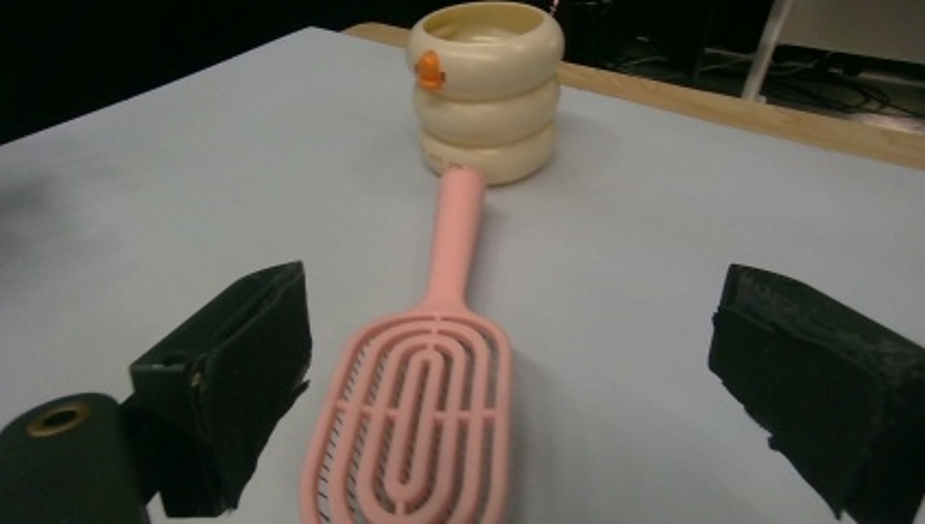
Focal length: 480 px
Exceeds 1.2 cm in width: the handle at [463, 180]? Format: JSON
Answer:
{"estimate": true}
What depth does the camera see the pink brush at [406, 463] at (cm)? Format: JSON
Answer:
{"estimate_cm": 17.0}
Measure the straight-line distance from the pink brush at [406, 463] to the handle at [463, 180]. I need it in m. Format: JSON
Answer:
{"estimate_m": 0.169}
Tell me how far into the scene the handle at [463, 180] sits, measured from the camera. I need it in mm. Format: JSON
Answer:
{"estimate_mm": 286}
